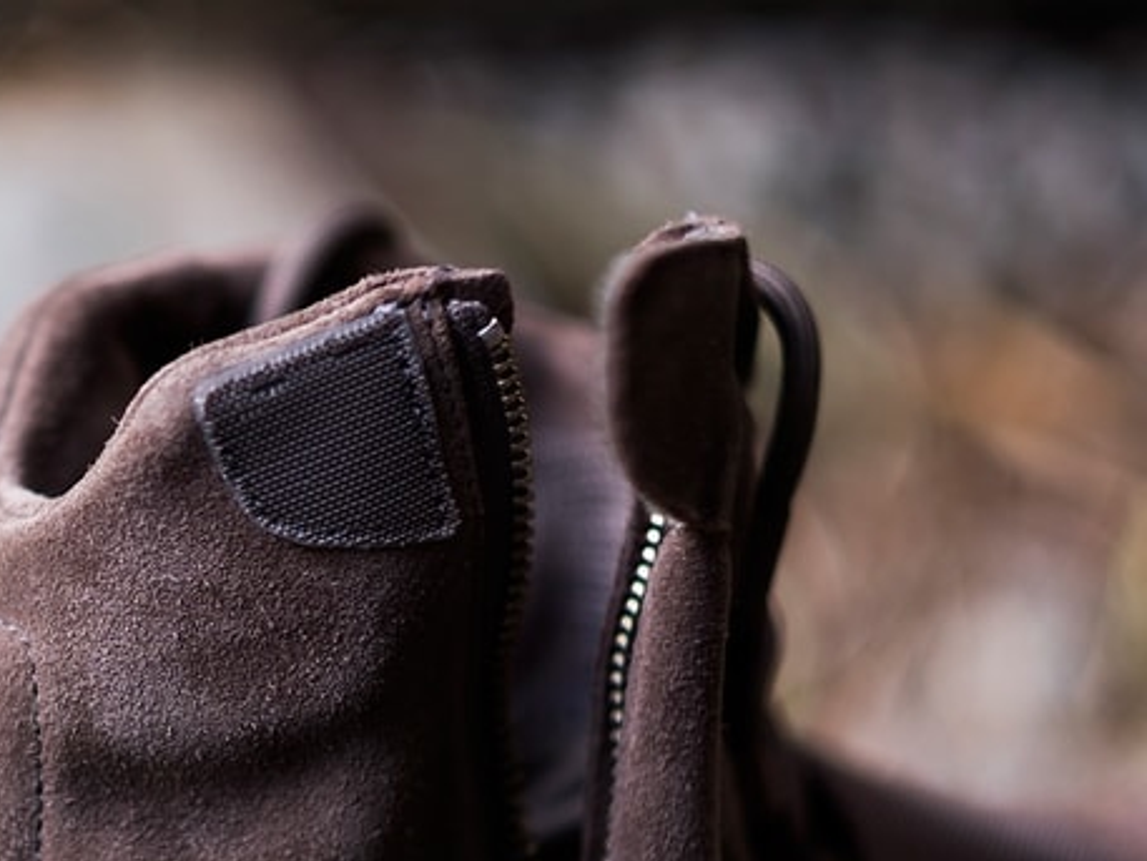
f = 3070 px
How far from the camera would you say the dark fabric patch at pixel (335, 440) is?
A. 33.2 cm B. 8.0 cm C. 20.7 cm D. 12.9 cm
A. 33.2 cm
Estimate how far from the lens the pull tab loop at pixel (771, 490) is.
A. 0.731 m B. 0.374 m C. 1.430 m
B. 0.374 m
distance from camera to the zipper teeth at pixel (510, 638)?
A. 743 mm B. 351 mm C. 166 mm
B. 351 mm
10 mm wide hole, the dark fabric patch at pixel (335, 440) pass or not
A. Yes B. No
B. No
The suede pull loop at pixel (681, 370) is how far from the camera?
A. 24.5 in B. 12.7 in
B. 12.7 in
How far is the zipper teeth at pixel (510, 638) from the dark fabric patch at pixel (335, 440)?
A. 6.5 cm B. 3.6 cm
B. 3.6 cm
